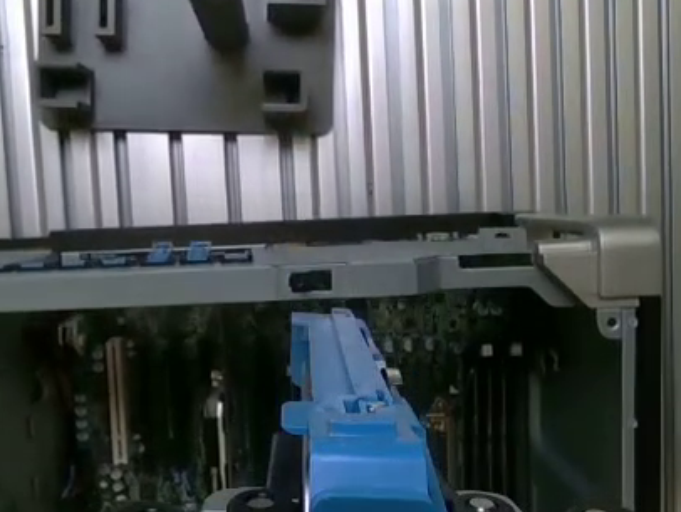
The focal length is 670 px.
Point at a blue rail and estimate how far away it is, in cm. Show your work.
Position in the image: (371, 477)
Edge pixels: (307, 486), (432, 463)
Size in the image = √((432 - 307)² + (486 - 463)²) = 127 px
Actual size ≈ 2.1 cm
Depth = focal length · actual size / size in the image = 670 · 2.1 / 127 = 11.1 cm
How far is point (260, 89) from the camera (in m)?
0.467
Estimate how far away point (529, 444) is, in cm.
48.2
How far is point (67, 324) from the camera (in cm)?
45.1
